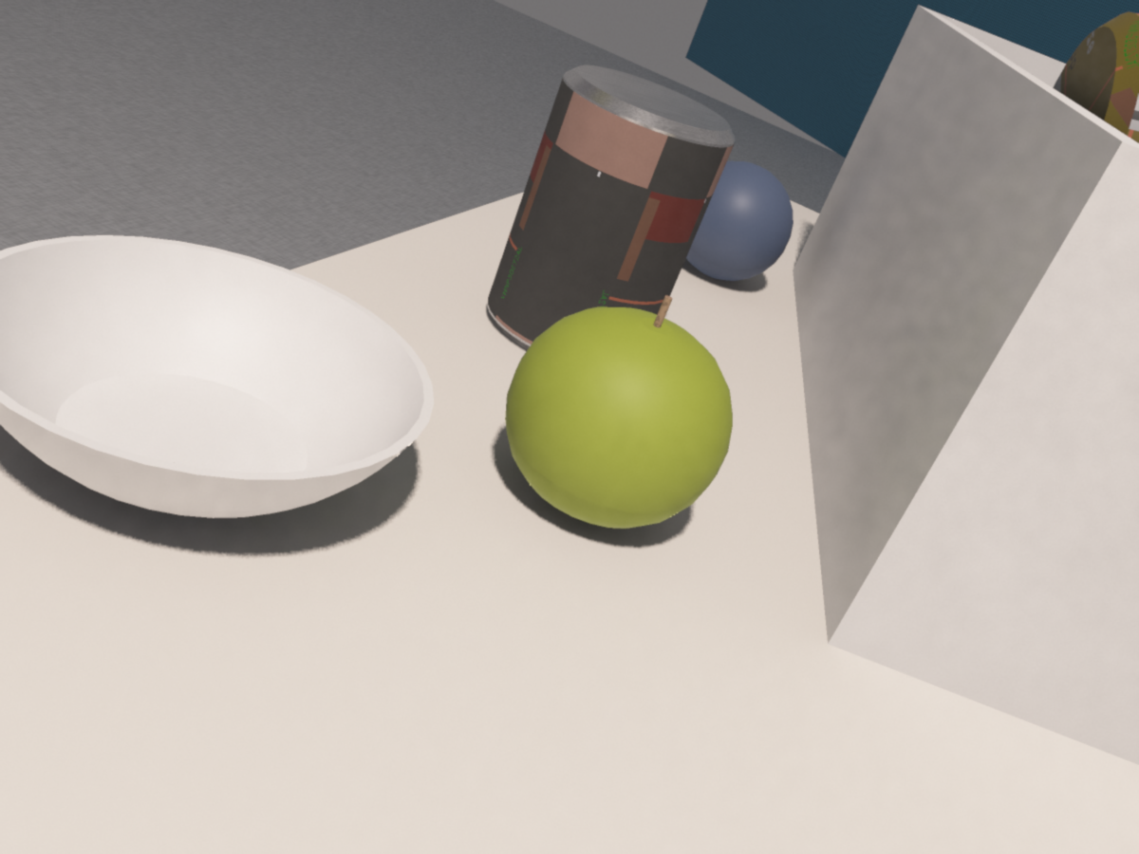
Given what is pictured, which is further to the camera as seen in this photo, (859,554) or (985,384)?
(859,554)

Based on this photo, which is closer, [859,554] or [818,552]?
[859,554]

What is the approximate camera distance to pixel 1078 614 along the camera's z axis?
0.339 m

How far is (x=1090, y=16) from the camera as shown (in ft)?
12.826

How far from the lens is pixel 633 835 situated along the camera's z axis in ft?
0.852

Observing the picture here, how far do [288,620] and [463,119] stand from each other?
10.148 feet

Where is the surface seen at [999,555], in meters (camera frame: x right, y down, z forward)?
(0.129, 0.039, 0.335)

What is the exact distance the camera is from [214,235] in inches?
77.36

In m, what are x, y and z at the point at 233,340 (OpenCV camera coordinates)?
(-0.109, -0.028, 0.364)

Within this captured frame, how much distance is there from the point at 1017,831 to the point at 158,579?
0.787ft

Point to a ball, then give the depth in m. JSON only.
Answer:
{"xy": [742, 224], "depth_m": 0.602}

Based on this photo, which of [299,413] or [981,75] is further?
[981,75]

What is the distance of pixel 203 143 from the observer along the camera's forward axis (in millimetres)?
2334

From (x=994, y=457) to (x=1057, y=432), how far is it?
0.018 meters

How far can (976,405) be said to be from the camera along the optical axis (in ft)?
1.036

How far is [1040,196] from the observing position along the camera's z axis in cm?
32.3

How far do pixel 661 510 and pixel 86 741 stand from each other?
0.177 metres

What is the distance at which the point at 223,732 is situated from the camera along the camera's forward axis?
0.803ft
